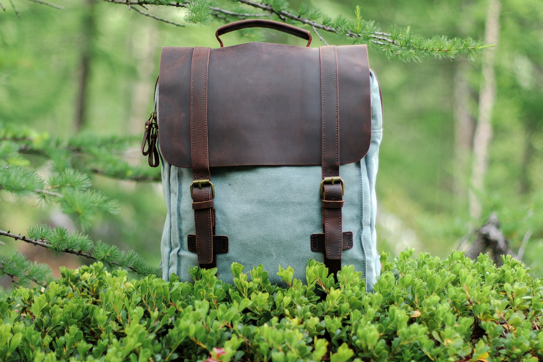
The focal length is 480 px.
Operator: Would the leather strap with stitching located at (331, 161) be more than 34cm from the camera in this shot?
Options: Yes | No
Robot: Yes
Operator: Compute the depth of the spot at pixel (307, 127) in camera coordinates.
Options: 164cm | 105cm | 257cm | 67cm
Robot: 67cm
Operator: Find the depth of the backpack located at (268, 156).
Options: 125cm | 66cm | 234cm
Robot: 66cm
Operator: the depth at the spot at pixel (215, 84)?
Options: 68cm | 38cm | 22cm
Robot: 68cm
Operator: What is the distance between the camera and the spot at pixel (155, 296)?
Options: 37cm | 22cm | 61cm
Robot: 61cm
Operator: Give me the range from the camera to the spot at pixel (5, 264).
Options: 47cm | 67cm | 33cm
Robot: 67cm
